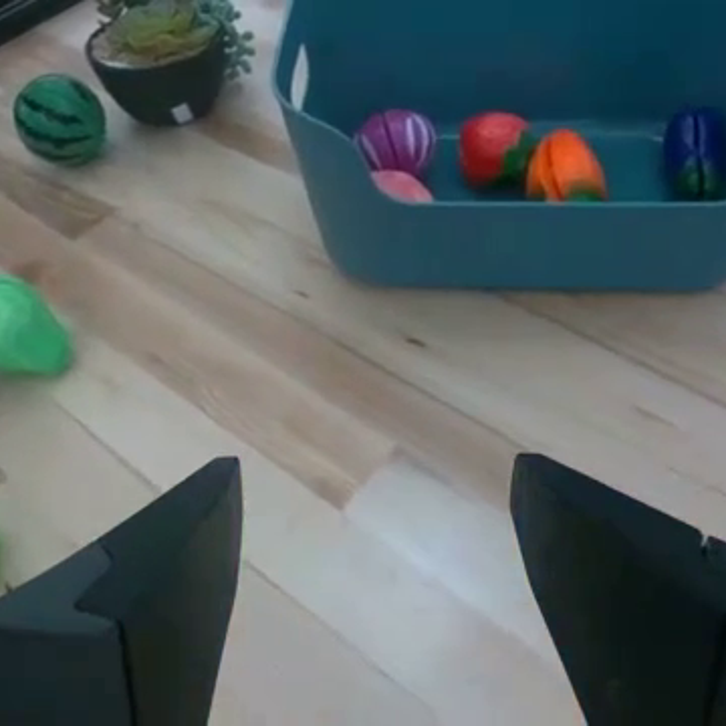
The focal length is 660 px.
How far away from the fingertips is the blue-purple eggplant located at (x=698, y=128)? Answer: 40.0 centimeters
